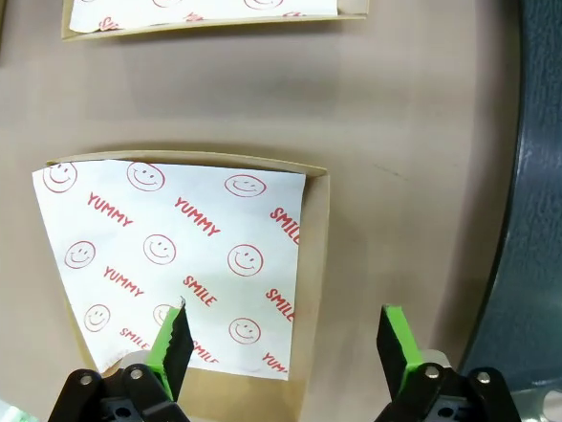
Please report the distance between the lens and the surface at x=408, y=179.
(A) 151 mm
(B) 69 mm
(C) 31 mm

A

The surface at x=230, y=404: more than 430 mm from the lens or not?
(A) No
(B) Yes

A

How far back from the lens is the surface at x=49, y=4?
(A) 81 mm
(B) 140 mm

B

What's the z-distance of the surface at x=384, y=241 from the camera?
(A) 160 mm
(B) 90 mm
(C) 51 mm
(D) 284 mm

A

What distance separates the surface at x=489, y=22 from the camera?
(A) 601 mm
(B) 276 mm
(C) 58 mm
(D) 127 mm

D

